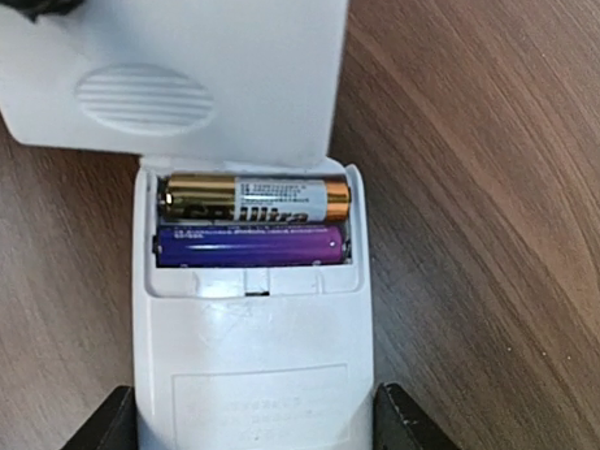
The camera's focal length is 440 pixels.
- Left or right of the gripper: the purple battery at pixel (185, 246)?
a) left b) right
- a
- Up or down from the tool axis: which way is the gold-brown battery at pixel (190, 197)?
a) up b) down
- a
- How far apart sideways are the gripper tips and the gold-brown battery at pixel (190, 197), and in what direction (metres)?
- 0.015 metres left
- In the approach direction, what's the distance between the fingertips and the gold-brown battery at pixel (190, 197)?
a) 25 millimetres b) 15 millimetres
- a
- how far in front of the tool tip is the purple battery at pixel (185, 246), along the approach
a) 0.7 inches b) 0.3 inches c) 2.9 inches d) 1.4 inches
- a
